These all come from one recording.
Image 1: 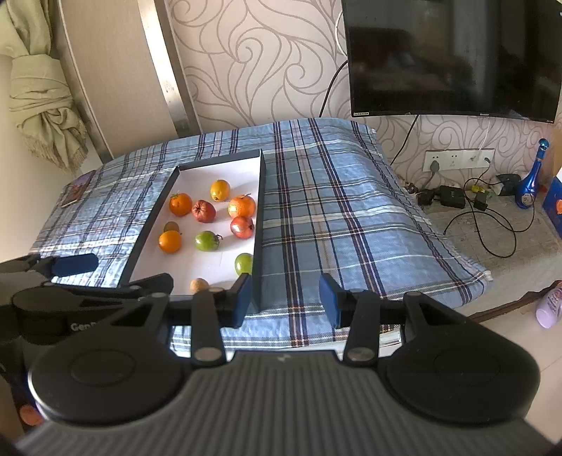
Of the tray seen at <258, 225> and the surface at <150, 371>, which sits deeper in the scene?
The tray seen at <258, 225>

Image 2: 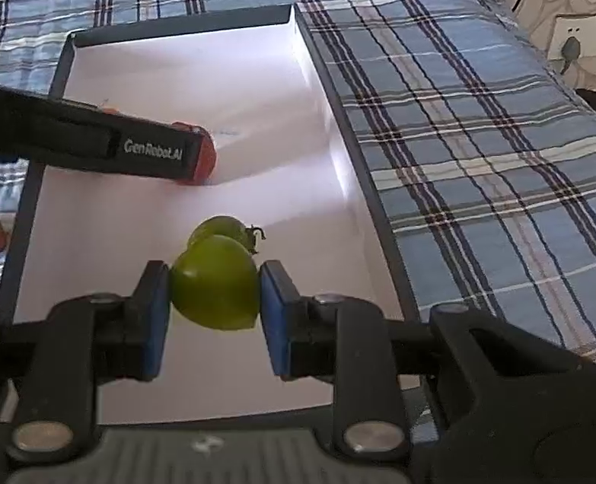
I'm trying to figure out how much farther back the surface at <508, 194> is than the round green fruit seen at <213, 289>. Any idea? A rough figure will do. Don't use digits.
Seven inches

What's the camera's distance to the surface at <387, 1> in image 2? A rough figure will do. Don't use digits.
Eighteen inches

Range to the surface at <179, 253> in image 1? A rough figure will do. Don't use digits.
Thirteen inches

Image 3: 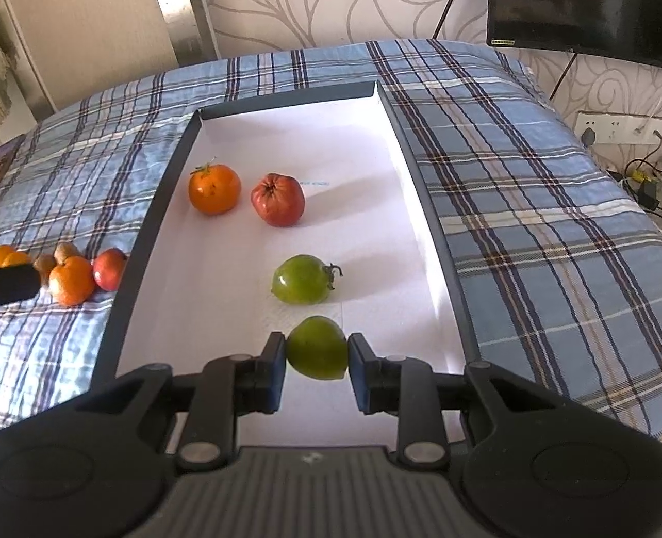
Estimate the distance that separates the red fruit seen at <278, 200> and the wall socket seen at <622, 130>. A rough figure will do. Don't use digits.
Thirty-six inches

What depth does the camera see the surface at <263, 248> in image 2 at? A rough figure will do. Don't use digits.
Eleven inches

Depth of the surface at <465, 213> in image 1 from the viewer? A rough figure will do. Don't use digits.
Thirty-one inches

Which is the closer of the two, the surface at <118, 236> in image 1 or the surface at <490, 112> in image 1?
The surface at <118, 236> in image 1

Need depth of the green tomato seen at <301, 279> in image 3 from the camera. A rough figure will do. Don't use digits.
Eight inches

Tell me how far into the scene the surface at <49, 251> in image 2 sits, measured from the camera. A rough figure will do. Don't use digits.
Eleven inches

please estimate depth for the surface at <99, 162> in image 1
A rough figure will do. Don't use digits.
Twenty-nine inches

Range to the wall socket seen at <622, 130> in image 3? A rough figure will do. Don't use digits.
Twenty-seven inches

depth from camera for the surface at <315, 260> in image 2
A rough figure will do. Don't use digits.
Eleven inches

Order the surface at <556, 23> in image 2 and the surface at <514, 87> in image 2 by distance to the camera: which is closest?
The surface at <514, 87> in image 2

